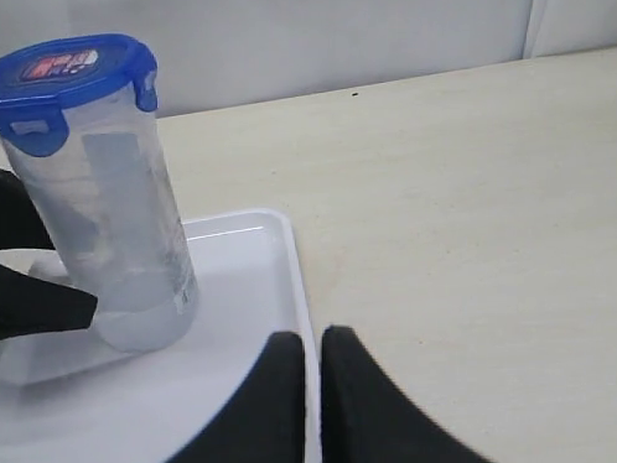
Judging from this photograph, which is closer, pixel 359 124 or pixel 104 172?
pixel 104 172

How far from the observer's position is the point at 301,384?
9.4 cm

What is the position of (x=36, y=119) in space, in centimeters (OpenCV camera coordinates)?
(-11.6, -4.8, 25.8)

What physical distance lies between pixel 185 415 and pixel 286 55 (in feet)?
1.47

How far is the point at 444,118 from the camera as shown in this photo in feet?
1.95

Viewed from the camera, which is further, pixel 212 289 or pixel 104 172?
pixel 212 289

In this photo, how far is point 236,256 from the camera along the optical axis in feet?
1.47

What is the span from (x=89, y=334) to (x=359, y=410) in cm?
35.0

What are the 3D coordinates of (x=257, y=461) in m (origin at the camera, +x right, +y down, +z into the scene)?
(-0.006, 0.026, 0.069)

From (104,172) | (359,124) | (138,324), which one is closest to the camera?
(104,172)

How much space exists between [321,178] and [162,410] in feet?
0.84

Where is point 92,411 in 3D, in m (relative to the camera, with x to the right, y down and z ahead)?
(-0.122, 0.102, 0.343)

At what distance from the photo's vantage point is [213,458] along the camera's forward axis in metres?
0.07

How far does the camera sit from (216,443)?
74mm

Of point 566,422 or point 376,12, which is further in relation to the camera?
point 376,12

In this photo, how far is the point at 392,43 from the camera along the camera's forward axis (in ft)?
2.20

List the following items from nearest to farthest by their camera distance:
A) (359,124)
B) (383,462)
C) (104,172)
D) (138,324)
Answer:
1. (383,462)
2. (104,172)
3. (138,324)
4. (359,124)

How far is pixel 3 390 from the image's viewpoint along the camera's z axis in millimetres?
362

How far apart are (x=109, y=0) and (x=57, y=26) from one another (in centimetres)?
6.3

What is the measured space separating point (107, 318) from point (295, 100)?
1.269 ft

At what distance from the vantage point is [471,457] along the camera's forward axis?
7.1 centimetres

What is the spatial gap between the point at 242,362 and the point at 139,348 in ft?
0.23

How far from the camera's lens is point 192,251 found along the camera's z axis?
1.510 feet
